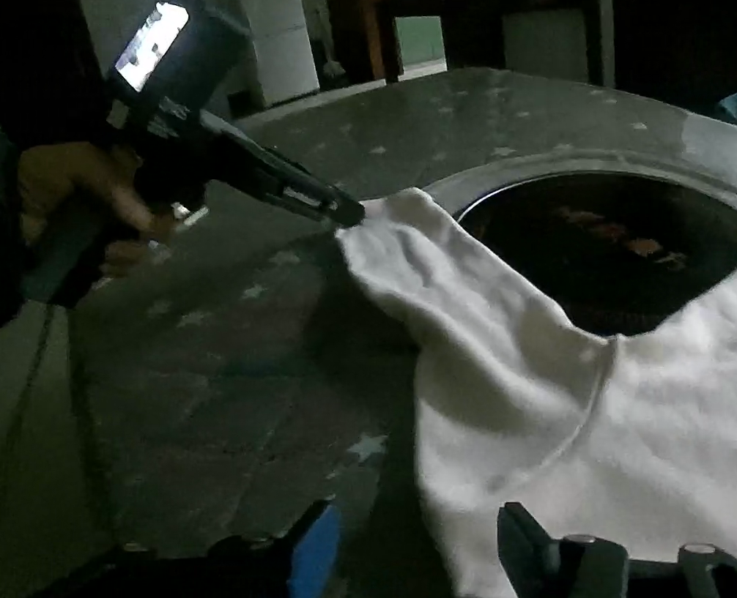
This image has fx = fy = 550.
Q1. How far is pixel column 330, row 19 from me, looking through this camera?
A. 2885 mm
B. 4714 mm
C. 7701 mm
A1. B. 4714 mm

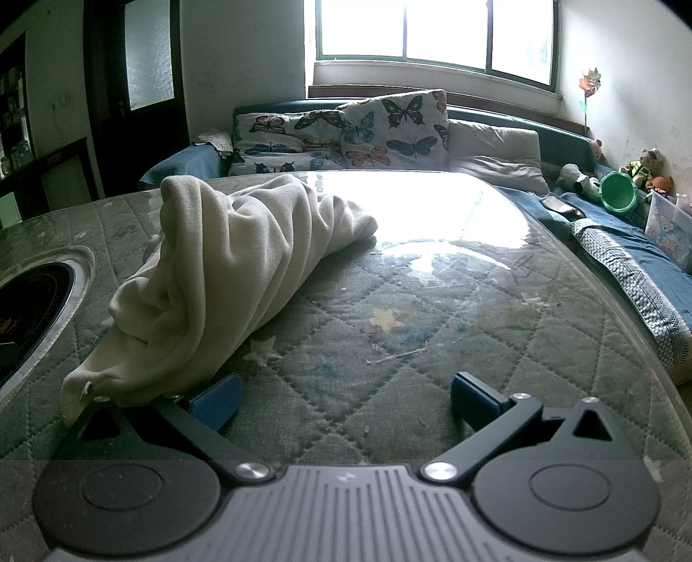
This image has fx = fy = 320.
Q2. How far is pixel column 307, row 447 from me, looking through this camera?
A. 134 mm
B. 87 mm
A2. A. 134 mm

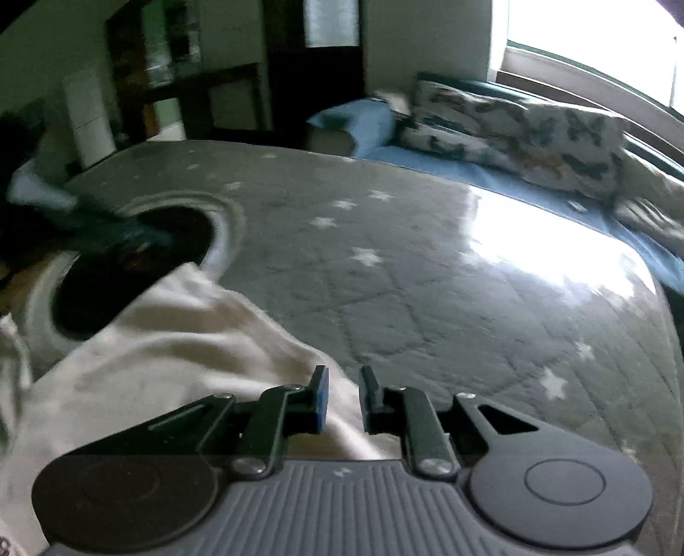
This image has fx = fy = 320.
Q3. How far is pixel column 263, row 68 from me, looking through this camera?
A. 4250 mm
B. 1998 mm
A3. B. 1998 mm

